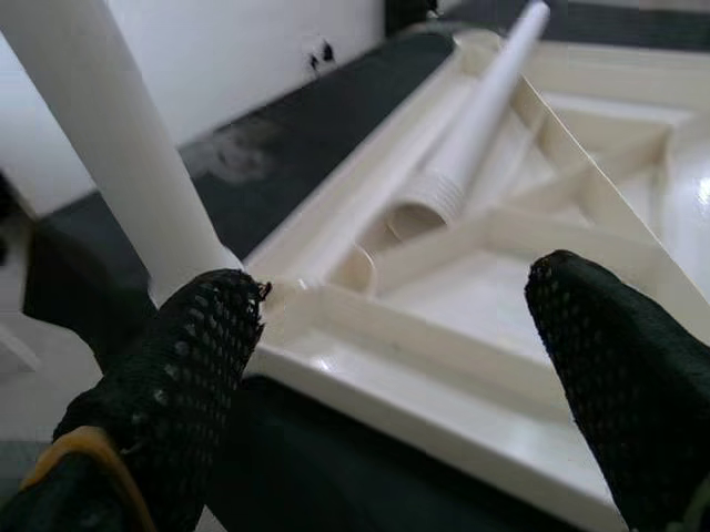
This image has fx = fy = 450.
depth to the spot at (x=585, y=418): 7.9 cm
direct distance the spot at (x=188, y=402)–the spot at (x=158, y=398): 0.7 cm
the spot at (x=632, y=493) distance from viewpoint: 6.8 cm
